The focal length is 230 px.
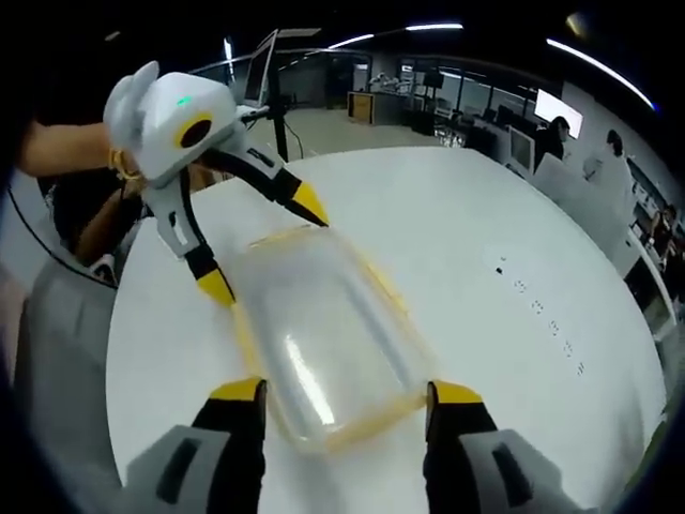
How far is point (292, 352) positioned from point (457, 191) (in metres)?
0.466

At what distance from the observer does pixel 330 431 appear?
0.136 m

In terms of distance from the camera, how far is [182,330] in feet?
0.694

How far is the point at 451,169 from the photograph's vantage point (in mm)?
526

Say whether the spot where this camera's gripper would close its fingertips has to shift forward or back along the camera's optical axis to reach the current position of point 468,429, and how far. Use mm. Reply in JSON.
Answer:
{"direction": "back", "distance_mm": 72}

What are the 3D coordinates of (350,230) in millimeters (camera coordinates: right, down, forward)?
(11, -63, 326)

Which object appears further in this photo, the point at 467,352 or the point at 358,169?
the point at 358,169

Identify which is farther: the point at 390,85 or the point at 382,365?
the point at 390,85

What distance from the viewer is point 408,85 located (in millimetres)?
3225

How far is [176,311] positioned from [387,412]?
0.267m

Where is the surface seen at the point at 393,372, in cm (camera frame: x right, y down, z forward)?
(4.0, 7.9, 16.5)

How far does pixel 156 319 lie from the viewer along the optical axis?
0.217 m

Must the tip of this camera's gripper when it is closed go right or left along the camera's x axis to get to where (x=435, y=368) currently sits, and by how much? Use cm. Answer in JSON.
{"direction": "right", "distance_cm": 7.7}

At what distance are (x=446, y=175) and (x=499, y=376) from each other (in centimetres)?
48.9

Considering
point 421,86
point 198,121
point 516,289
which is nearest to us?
point 198,121

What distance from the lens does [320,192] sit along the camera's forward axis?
1.326 feet

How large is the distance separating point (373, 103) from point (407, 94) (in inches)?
36.62

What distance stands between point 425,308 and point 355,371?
113 mm

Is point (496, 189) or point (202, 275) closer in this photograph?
point (202, 275)

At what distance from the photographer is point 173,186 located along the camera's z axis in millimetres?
128

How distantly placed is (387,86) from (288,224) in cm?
495.9

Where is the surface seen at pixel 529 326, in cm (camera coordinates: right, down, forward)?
(24.1, 6.8, 21.4)

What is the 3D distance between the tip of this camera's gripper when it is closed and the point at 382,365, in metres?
0.051

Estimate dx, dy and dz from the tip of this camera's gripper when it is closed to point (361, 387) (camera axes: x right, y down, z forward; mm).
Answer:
(3, 33, 32)

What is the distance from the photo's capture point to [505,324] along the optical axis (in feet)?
0.714

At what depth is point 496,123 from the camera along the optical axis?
2445mm

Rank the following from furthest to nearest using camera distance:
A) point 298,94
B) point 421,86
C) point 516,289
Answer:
point 298,94 > point 421,86 > point 516,289
